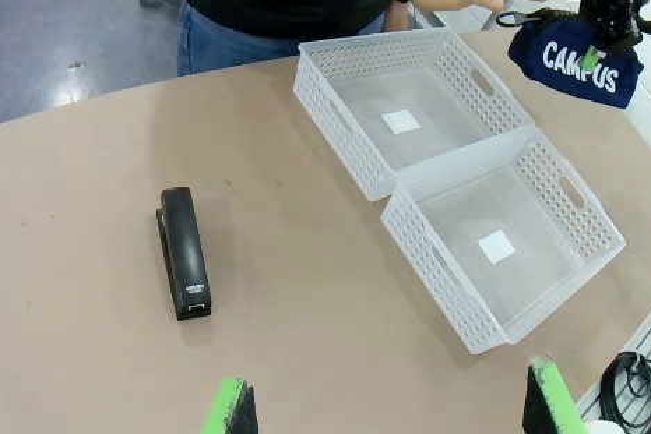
### hey which is further back, the small black stapler or the navy pouch
The navy pouch

### Roughly how long would you say the small black stapler is?
0.118 m

